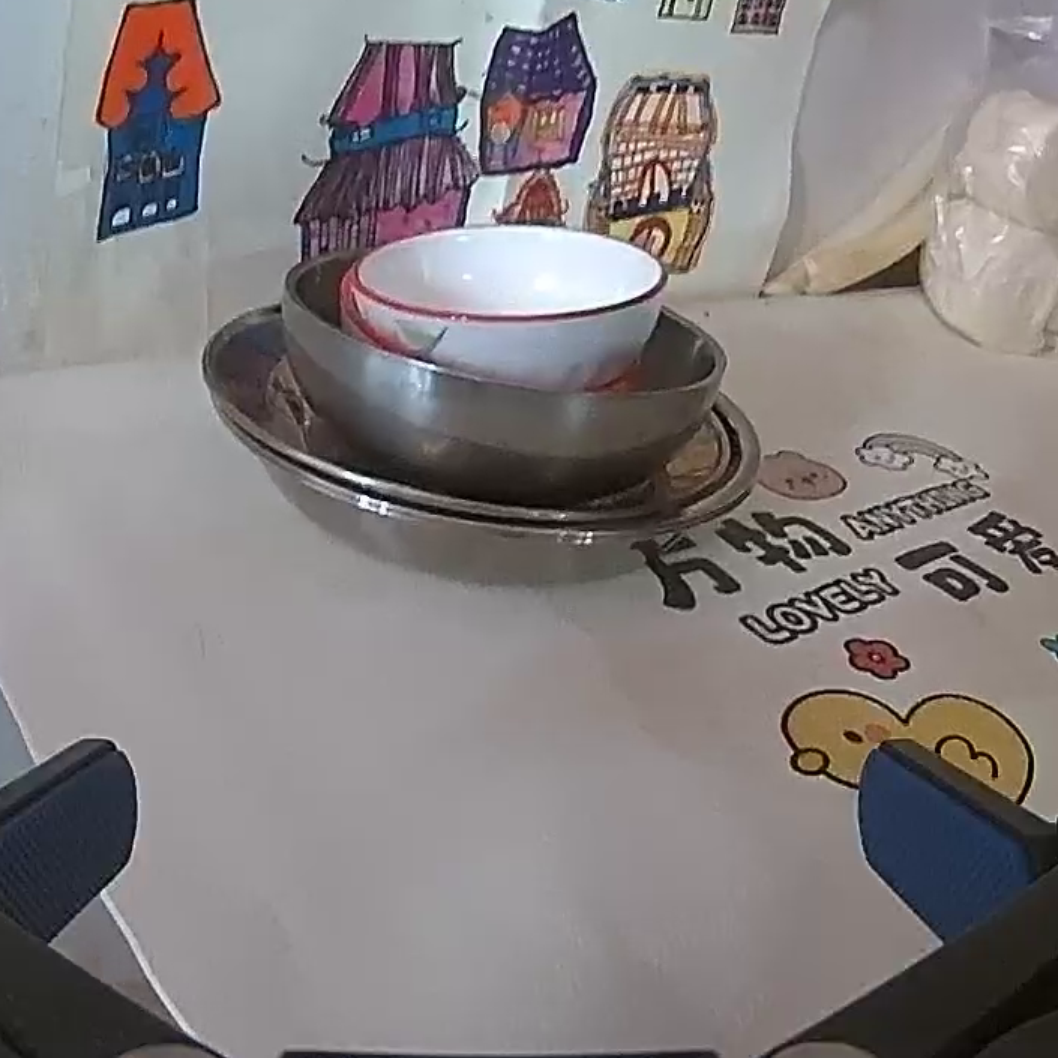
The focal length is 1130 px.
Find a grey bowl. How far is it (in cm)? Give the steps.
Position in the image: (455, 431)
Opposite edges: (288, 355), (696, 427)
Size in pixels = sqrt((696 - 288)^2 + (427 - 355)^2) = 414 px
True size: about 11.0 cm
Depth = focal length * true size / size in pixels = 1130 * 11.0 / 414 = 30.0 cm
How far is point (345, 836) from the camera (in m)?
0.21
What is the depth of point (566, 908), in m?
0.20
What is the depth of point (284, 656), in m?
0.26
